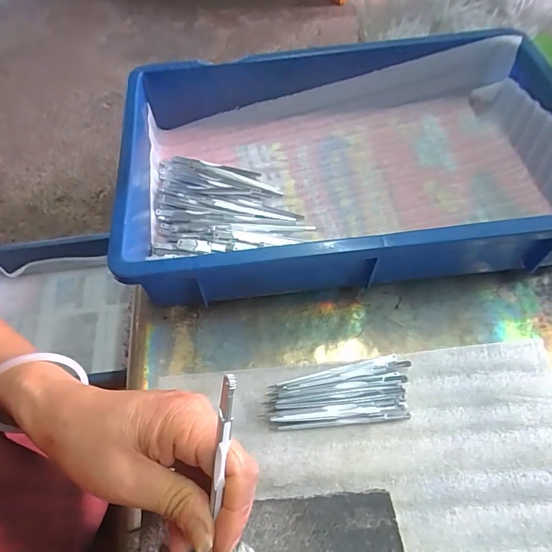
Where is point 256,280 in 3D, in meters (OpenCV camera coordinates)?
(-0.017, 0.006, 0.352)

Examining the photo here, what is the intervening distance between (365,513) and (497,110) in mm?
486

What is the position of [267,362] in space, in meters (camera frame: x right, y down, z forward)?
(-0.008, 0.077, 0.354)

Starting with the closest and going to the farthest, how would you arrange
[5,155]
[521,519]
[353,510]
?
[353,510] < [521,519] < [5,155]

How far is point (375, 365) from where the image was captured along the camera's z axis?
0.346 metres

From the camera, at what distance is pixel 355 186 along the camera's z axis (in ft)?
1.544

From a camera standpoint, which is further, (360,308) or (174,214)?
(174,214)

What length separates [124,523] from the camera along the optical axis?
270mm

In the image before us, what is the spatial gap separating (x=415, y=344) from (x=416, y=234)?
95 millimetres

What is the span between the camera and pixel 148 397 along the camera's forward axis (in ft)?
0.651

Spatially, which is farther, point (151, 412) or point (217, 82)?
point (217, 82)

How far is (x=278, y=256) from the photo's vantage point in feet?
1.075

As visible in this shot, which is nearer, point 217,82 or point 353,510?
point 353,510

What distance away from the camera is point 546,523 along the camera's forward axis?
0.901ft

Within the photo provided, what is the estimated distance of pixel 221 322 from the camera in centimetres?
38.1

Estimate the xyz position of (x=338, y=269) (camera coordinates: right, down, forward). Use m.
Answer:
(0.050, -0.003, 0.351)

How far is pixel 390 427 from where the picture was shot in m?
0.316

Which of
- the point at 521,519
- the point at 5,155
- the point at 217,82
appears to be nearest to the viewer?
the point at 521,519

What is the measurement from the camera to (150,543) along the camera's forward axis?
0.219m

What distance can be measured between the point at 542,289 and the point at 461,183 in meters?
0.140

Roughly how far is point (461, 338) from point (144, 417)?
28.6 centimetres

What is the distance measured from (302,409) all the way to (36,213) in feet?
4.152

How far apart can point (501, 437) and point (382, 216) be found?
232 millimetres
